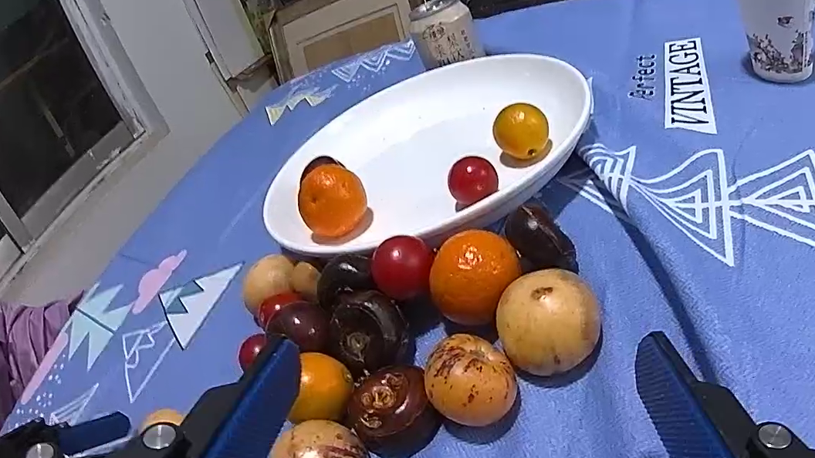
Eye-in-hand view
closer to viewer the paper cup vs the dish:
the paper cup
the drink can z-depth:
44 cm
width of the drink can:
6 cm
